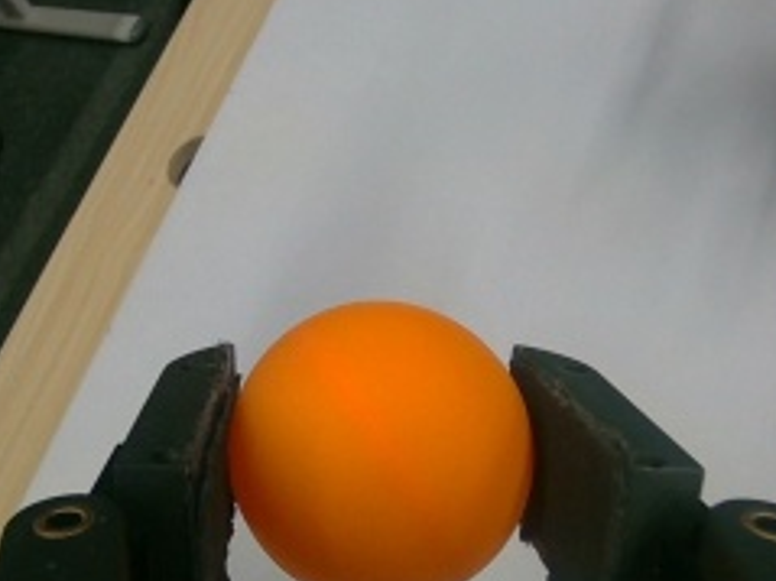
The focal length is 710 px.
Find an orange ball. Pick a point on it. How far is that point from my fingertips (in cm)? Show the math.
Where the fingertips would meet: pixel (375, 397), depth ≈ 11.2 cm
Orange ball: pixel (381, 433), depth ≈ 8.2 cm
Ahead = object depth − fingertip depth = 8.2 − 11.2 = -3.0 cm
Right of the fingertips ≈ -0.2 cm
Down from the fingertips ≈ 0.2 cm
Straight-line distance = √(ahead² + right² + down²) = √((-3.0)² + (-0.2)² + 0.2²) = 3.0 cm
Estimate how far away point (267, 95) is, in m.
0.505
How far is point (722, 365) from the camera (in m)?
0.348
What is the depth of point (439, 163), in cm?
44.1
